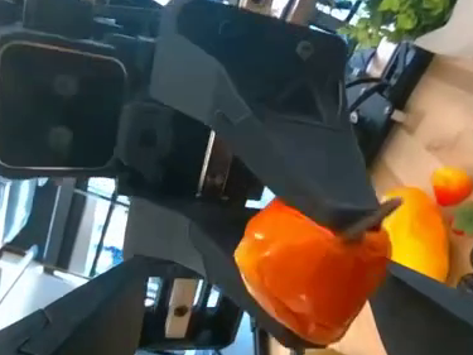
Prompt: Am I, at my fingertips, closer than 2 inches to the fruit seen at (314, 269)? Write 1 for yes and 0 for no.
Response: 1

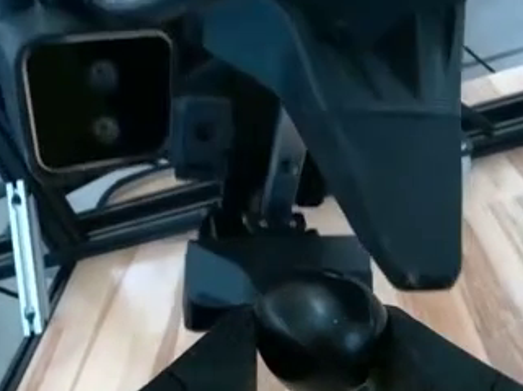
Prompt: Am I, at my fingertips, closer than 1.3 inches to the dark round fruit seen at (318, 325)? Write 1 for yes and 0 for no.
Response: 1

